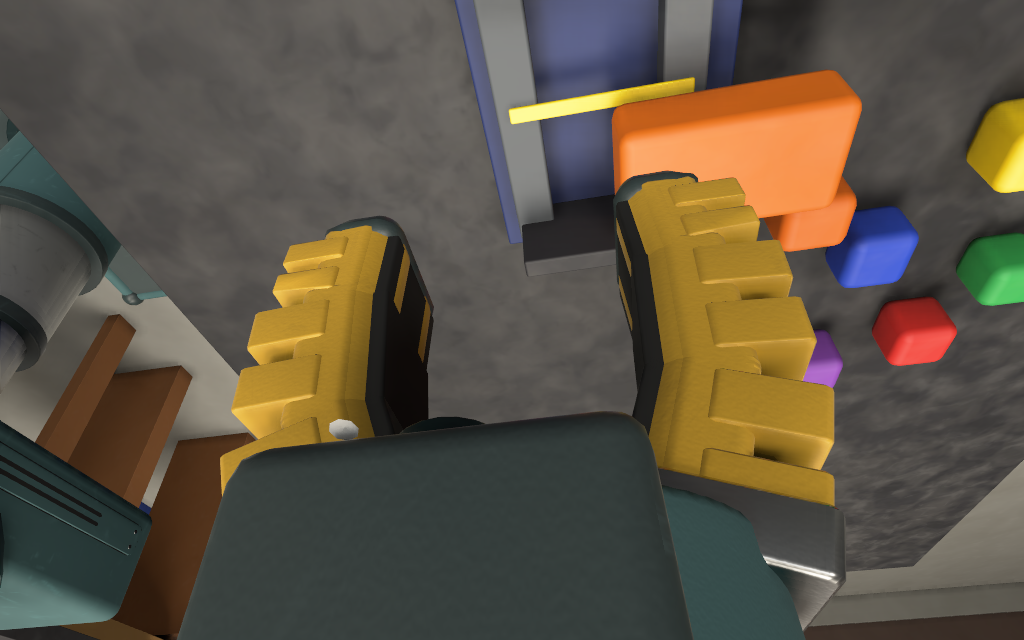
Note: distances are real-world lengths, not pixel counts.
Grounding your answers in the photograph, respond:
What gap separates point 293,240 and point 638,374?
0.423 metres

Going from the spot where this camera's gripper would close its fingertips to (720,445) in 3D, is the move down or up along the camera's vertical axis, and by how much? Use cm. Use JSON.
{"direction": "down", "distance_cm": 2.6}

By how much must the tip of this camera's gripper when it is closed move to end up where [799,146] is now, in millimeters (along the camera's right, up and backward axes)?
(158, 88, -192)

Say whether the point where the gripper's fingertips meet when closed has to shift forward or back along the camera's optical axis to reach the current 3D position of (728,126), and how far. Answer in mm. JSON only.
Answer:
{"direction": "forward", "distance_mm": 183}

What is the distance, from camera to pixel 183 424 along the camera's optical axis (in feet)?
7.363

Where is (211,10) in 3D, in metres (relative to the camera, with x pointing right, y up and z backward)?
(-0.177, 0.183, -0.342)

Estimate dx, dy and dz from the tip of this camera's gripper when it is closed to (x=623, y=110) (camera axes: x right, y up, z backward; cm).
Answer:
(6.3, 11.2, -20.6)

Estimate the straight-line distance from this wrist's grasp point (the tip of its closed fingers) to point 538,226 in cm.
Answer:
28.8

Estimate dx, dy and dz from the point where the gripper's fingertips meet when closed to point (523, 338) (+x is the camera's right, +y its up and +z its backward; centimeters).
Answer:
(1.0, -2.7, -44.8)

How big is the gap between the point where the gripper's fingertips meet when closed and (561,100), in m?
0.248

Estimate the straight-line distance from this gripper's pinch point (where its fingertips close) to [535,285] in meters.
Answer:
0.394

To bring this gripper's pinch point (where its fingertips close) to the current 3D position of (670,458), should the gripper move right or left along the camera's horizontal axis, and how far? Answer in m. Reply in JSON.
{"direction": "right", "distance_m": 0.020}

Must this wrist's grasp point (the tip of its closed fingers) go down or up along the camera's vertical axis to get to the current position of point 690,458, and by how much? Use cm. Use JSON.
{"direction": "down", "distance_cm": 2.7}

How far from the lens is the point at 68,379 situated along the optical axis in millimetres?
2008

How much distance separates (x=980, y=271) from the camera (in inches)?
18.96

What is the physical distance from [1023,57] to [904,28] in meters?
0.090

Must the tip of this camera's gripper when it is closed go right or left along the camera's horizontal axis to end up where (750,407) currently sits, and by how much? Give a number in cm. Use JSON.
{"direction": "right", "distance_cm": 3.2}

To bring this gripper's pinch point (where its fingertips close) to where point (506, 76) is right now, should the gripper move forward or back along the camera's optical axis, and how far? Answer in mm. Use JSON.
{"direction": "forward", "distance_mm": 204}

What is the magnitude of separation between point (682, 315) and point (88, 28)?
417mm

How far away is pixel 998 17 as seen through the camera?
14.10 inches
